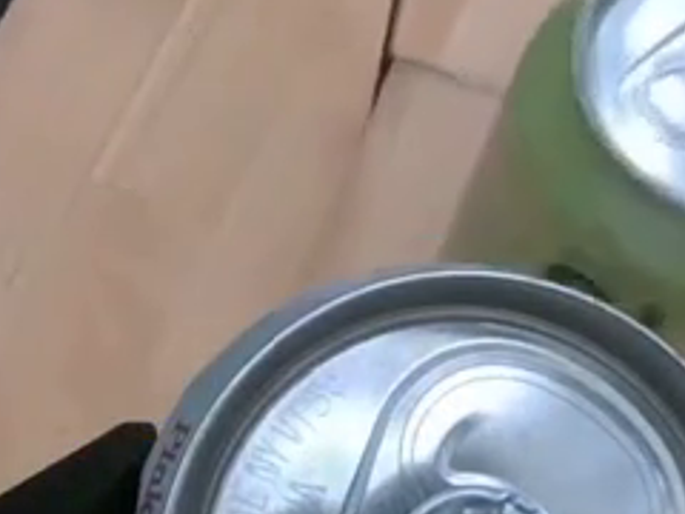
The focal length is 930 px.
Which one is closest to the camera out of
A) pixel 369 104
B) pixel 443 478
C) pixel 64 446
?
pixel 443 478

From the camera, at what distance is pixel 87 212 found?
0.31m

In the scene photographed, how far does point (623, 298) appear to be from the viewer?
0.517 feet

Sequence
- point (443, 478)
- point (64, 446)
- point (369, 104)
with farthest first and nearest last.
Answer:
point (369, 104) > point (64, 446) > point (443, 478)

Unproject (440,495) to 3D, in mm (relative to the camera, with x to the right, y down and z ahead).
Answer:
(9, 21, 80)

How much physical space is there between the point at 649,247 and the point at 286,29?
221 mm

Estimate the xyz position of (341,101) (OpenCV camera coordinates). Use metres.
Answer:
(0.000, -0.055, 0.331)

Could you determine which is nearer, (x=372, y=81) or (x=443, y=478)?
(x=443, y=478)

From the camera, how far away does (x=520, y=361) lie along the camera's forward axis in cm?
8.5

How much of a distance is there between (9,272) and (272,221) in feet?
0.28

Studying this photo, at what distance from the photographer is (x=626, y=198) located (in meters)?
0.14

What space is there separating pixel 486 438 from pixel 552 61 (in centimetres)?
9.1

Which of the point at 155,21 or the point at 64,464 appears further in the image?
the point at 155,21

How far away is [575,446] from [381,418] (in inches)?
0.69

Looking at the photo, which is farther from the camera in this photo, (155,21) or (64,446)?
(155,21)

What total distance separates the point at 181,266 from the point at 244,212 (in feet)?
0.09

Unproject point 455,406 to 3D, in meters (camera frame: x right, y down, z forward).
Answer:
(0.010, 0.014, 0.083)

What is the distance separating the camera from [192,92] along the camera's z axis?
328mm

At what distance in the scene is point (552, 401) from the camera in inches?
3.29

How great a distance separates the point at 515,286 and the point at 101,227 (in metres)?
0.24

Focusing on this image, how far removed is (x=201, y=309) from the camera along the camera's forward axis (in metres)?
0.30

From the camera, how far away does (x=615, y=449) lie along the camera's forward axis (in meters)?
0.08

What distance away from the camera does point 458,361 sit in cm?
8.5
